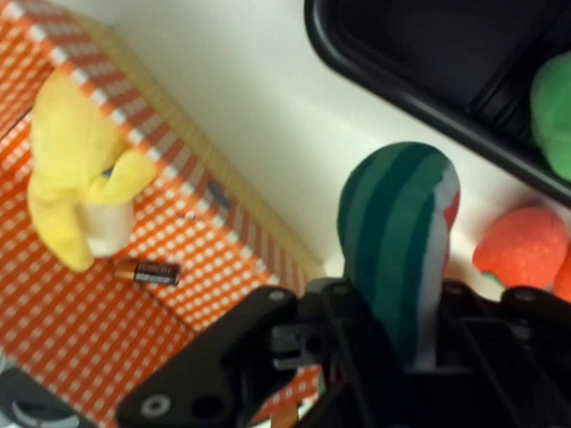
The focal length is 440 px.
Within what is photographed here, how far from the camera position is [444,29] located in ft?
0.800

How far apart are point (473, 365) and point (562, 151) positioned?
17.8cm

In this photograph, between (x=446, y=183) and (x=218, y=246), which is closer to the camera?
(x=446, y=183)

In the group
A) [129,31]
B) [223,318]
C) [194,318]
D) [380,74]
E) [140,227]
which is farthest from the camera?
[194,318]

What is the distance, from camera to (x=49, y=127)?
0.234 m

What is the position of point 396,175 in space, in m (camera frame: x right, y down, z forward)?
(0.033, -0.012, 0.131)

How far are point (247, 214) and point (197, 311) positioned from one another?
15.0 cm

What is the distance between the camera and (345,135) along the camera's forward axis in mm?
281

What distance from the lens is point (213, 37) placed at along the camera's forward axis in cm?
26.0

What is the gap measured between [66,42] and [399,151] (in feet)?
0.474

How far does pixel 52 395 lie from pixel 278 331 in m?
0.387

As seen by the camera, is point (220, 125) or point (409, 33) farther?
point (220, 125)

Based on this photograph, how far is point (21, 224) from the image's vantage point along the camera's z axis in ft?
1.007

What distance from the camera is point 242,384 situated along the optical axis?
0.337 feet

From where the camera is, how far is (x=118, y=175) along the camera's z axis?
24.8 cm

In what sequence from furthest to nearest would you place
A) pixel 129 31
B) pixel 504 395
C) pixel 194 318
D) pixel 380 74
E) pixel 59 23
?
1. pixel 194 318
2. pixel 129 31
3. pixel 380 74
4. pixel 59 23
5. pixel 504 395

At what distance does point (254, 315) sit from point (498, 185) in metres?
0.230

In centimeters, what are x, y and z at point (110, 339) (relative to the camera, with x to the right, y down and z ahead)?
(-12.9, 9.3, 32.3)

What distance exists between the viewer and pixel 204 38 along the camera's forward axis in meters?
0.261

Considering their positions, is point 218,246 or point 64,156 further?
point 218,246

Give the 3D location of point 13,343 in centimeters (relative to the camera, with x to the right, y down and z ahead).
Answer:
(-17.1, 8.2, 27.7)

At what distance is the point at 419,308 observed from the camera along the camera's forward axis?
11.5 cm

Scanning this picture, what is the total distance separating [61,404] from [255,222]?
30.4 cm
